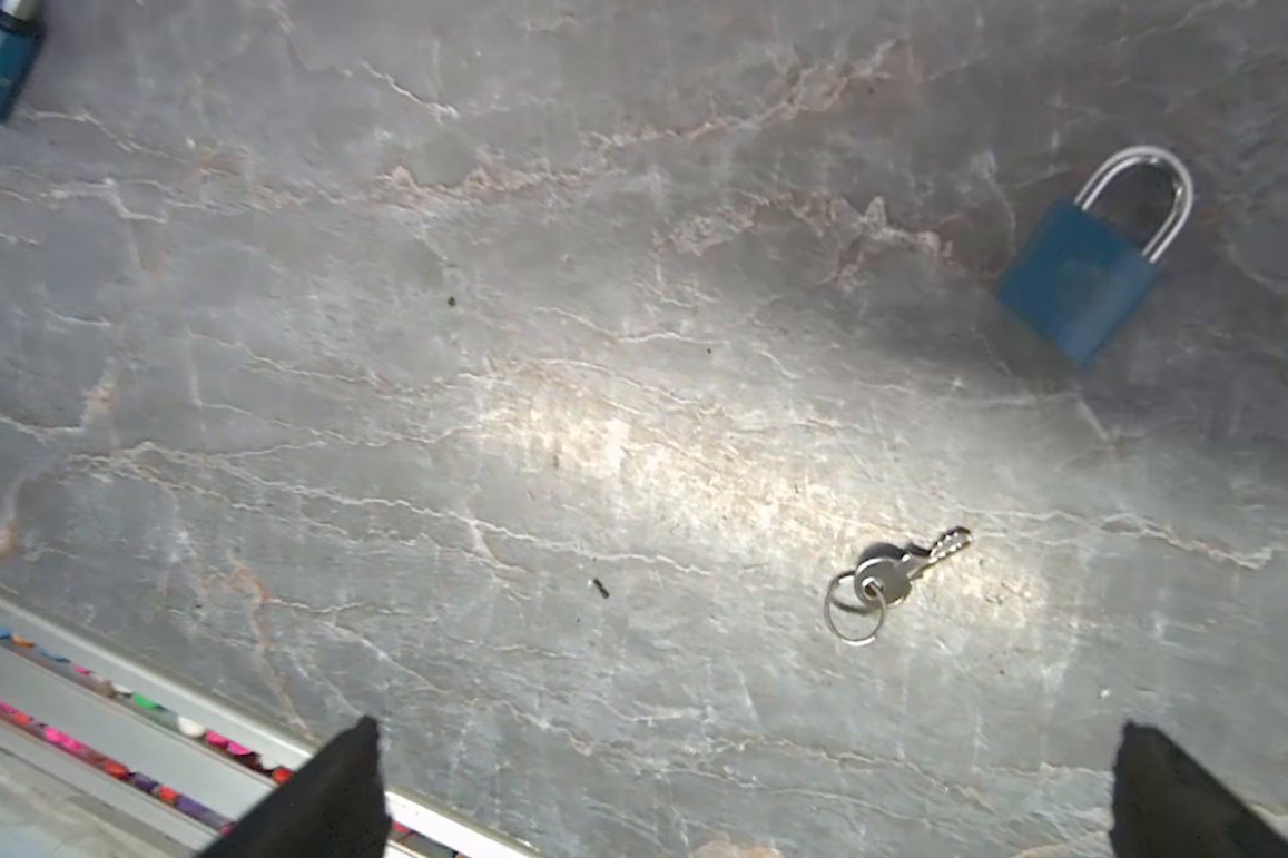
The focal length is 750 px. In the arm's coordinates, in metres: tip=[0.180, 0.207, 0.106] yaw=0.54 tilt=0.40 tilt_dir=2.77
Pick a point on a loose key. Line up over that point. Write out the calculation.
Loose key: pixel (892, 580)
Spot straight below the gripper: (834, 498)
Error right in the picture ≈ 0.014 m
Error up in the picture ≈ -0.019 m
Picture right, in the arm's axes = (cos(yaw), sin(yaw)) = (cos(0.54), sin(0.54)) = (0.858, 0.514)
Picture up, in the arm's axes = (-sin(yaw), cos(yaw)) = (-0.514, 0.858)
Move = error right · picture right + error up · picture up = 0.014 · (0.858, 0.514) + (-0.019) · (-0.514, 0.858) = (0.022, -0.009) m
Target = tip + move = (0.180, 0.207) + (0.022, -0.009) = (0.202, 0.198) m
Distance to move = √(0.022² + (-0.009)²) = 0.024 m
Lined up before the move (within 0.02 m)? 0.024 ≥ 0.02, so no
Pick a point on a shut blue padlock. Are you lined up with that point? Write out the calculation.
Shut blue padlock: pixel (1083, 265)
Spot straight below the gripper: (834, 498)
Error right in the picture ≈ 0.052 m
Error up in the picture ≈ 0.055 m
Picture right, in the arm's axes = (cos(yaw), sin(yaw)) = (cos(0.54), sin(0.54)) = (0.858, 0.514)
Picture up, in the arm's axes = (-sin(yaw), cos(yaw)) = (-0.514, 0.858)
Move = error right · picture right + error up · picture up = 0.052 · (0.858, 0.514) + 0.055 · (-0.514, 0.858) = (0.016, 0.074) m
Target = tip + move = (0.180, 0.207) + (0.016, 0.074) = (0.196, 0.281) m
Distance to move = √(0.016² + 0.074²) = 0.076 m
Lined up (within 0.02 m)? 0.076 ≥ 0.02, so no
